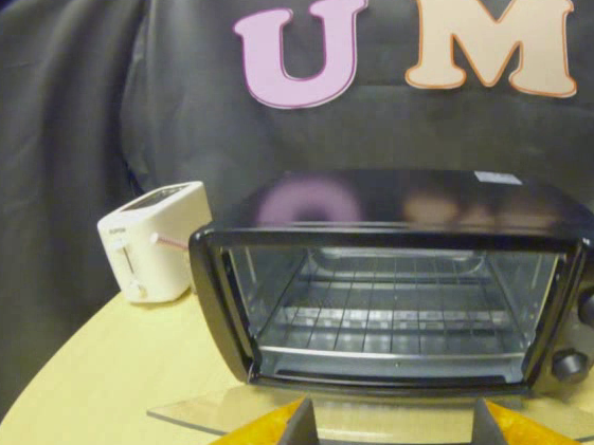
Work out how much farther the spot at (352, 273) lies from the camera than the spot at (587, 285) does.
26.8 centimeters

Work out how much farther the white toaster @ (151, 243) lies from the camera than the spot at (383, 199) does.
19.3 centimeters

Work out how much farther the spot at (556, 181) lies from the camera than the spot at (436, 441) does.
36.7 centimeters

Work out how much farther the spot at (193, 296) lies from the camera than the black toaster oven @ (403, 284) does.
10.4 centimeters

I want to know how far the spot at (189, 330) is from the camera.
43.9 centimeters

